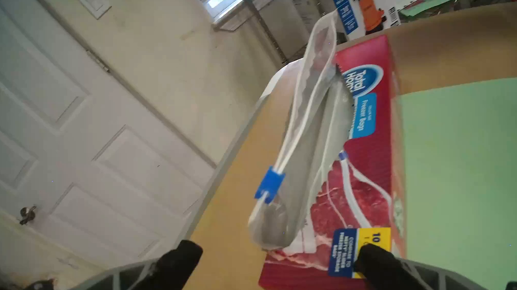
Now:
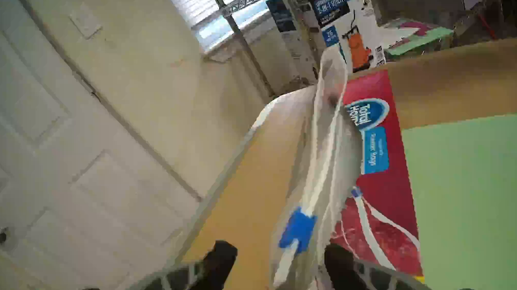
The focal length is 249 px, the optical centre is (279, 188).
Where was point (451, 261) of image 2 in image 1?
[436, 219]
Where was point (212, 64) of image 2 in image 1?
[222, 33]
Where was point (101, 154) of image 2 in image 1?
[121, 130]
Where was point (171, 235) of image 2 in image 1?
[193, 205]
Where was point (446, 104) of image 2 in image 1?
[448, 68]
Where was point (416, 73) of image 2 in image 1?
[422, 36]
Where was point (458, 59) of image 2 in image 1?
[464, 22]
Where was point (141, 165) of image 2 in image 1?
[159, 138]
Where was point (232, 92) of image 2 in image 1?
[244, 61]
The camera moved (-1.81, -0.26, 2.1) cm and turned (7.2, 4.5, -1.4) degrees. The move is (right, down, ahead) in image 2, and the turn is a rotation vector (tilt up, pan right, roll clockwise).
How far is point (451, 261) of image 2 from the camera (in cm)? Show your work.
In image 1: (436, 219)
Lens distortion: too large to triangulate
Depth ≈ 16.3 cm
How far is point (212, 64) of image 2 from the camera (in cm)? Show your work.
In image 1: (222, 33)
Lens distortion: too large to triangulate
Depth ≈ 94.4 cm
